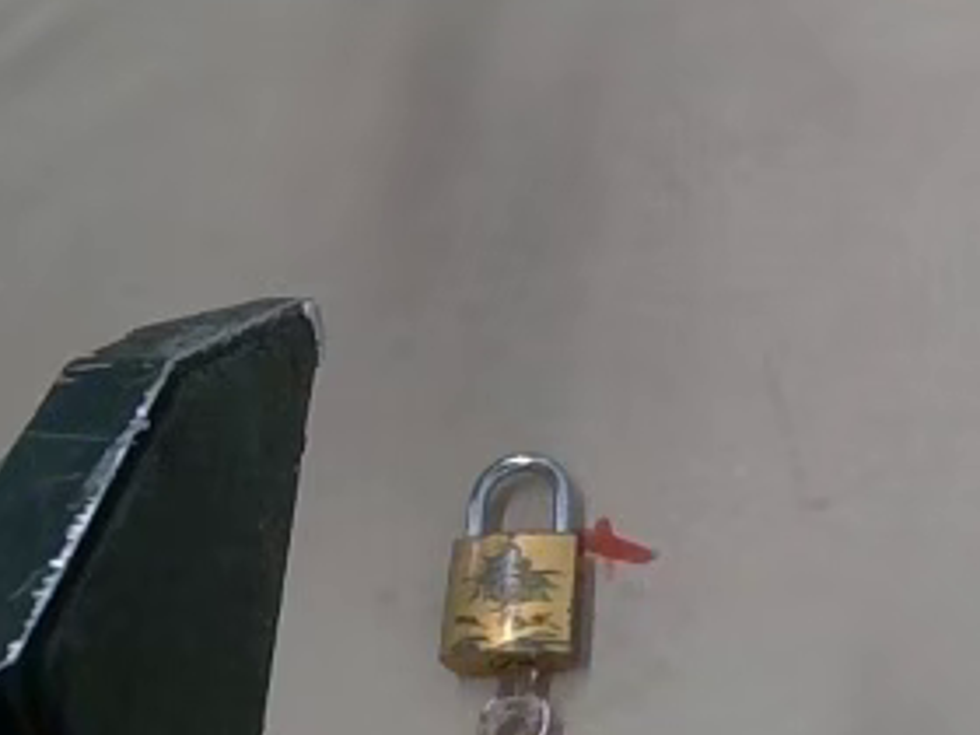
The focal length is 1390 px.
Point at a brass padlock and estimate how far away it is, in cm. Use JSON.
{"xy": [516, 617], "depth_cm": 23.1}
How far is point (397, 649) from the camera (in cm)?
24.1
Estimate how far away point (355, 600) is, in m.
0.249
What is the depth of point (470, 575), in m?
0.239
